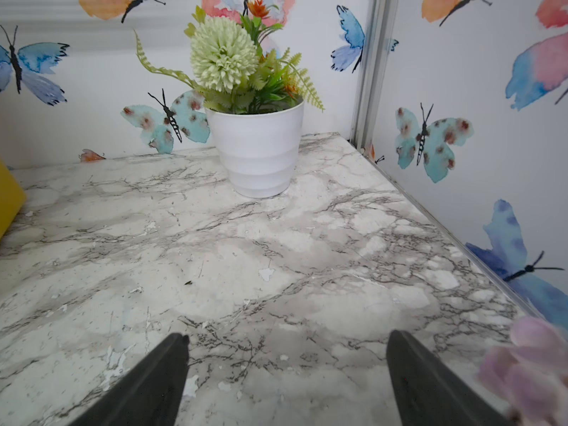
The white flower pot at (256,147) lies roughly 8.8 inches from the fingertips.
Getting the fingertips onto the lilac fabric flower requires moving 4.0 inches right, 0.1 inches down and 0.4 inches back.
